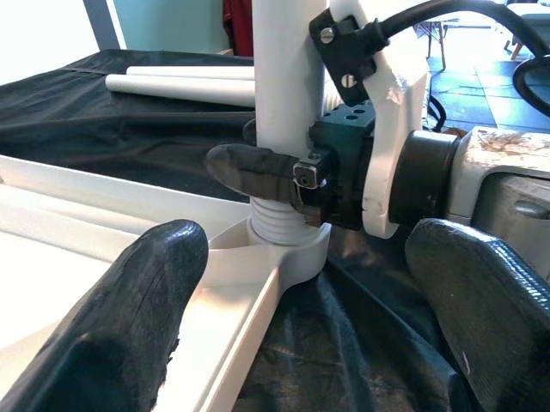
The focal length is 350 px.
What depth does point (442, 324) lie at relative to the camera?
0.289ft

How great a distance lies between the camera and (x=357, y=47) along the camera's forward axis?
0.133 meters

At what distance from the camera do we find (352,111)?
170 millimetres

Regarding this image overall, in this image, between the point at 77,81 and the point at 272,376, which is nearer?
the point at 272,376

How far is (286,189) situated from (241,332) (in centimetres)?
7.2

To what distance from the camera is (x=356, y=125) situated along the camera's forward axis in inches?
6.09

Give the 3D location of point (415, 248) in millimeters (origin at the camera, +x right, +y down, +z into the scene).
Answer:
(38, 12, 98)

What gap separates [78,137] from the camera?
17.81 inches

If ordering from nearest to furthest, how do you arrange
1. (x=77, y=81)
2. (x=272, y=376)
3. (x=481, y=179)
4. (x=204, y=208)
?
1. (x=481, y=179)
2. (x=272, y=376)
3. (x=204, y=208)
4. (x=77, y=81)

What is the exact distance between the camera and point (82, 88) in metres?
0.635

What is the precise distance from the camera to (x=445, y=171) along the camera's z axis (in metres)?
0.139

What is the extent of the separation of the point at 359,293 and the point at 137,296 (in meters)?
0.176

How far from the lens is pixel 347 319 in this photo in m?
0.204

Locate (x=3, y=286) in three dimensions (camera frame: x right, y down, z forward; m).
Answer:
(-0.185, 0.053, 0.233)

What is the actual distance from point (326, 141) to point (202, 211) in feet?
0.367

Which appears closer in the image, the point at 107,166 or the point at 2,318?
the point at 2,318

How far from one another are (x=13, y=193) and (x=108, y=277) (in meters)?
0.287

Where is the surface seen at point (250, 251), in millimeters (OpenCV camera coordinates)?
(-17, 26, 210)

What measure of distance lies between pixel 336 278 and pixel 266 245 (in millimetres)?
55

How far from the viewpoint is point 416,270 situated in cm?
9.9

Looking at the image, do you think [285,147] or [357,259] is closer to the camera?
[285,147]

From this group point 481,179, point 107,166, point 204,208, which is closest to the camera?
point 481,179

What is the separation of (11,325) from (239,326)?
0.140m
